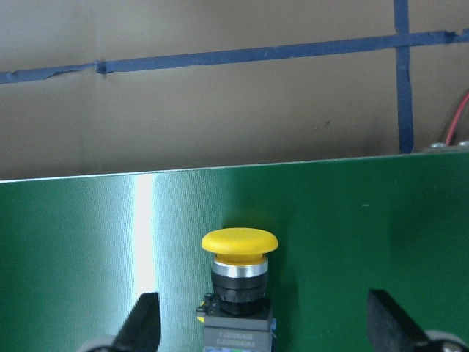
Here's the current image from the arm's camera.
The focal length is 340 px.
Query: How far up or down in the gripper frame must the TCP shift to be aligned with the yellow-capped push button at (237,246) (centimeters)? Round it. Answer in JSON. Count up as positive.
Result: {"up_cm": 2}
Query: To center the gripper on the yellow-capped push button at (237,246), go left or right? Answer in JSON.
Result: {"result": "left"}
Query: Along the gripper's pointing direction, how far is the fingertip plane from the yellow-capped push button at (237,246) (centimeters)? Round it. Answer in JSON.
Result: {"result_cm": 2}
